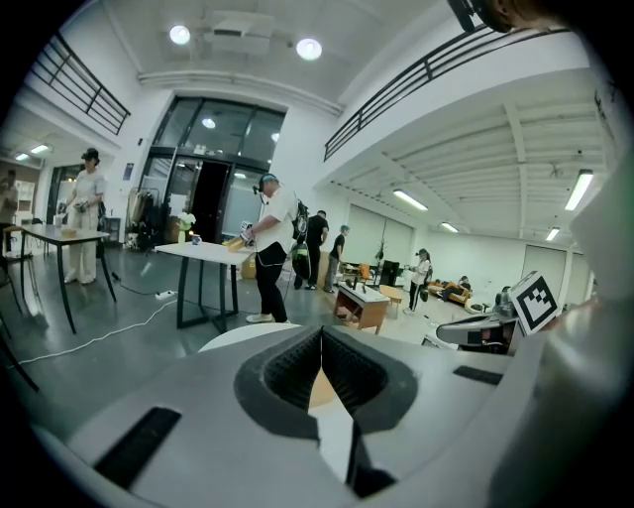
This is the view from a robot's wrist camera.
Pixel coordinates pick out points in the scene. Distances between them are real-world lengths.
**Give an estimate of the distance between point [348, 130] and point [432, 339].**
~3.87 m

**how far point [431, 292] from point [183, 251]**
~7.05 m

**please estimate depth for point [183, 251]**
~0.89 m

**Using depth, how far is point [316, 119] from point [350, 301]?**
~4.75 m

